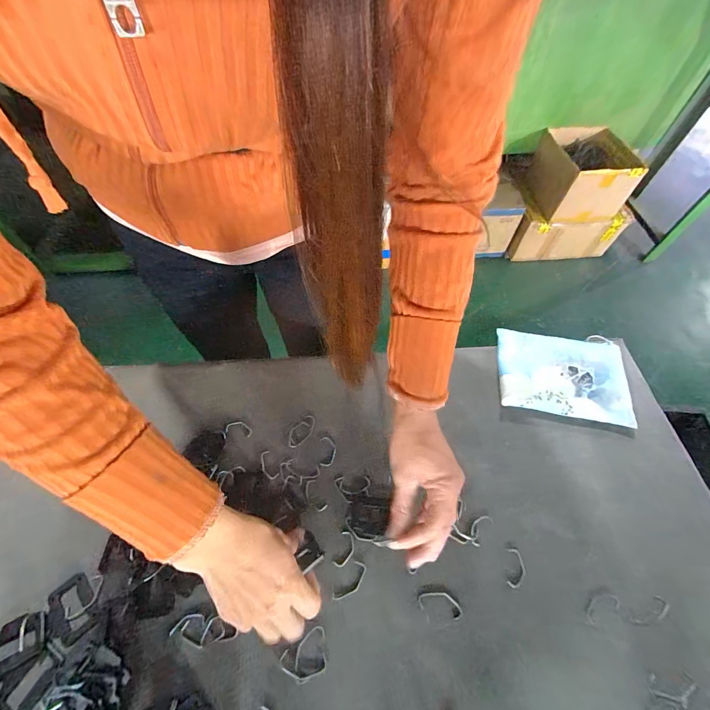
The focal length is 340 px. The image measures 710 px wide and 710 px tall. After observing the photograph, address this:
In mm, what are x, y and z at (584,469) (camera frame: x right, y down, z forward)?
(285, 141, 415)

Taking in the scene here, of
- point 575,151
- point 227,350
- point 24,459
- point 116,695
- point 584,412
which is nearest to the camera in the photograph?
point 24,459

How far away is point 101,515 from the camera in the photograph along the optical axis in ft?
0.741

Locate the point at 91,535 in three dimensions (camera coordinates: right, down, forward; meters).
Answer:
(-0.276, 0.189, 0.360)

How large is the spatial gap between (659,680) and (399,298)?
0.426 m

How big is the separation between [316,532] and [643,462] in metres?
0.412

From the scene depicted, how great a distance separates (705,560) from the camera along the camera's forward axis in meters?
0.363

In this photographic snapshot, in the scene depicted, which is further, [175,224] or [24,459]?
[175,224]

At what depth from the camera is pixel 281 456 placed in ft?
1.330

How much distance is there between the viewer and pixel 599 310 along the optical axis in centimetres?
132.7

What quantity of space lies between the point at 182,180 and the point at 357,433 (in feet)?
1.042

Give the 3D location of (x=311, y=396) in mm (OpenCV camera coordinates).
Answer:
(-56, 54, 443)

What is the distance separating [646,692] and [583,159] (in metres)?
1.599

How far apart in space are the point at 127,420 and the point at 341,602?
26.3 cm

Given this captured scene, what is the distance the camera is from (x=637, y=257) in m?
1.513

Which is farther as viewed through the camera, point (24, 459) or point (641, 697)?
point (641, 697)

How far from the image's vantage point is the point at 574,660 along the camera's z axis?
0.315m

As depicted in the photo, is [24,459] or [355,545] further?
[355,545]

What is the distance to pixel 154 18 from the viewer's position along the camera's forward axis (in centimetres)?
13.5

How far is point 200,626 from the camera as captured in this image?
323 mm

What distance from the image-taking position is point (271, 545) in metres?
0.284

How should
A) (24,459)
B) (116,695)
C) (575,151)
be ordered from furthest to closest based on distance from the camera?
(575,151), (116,695), (24,459)

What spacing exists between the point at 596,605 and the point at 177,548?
39.8 cm
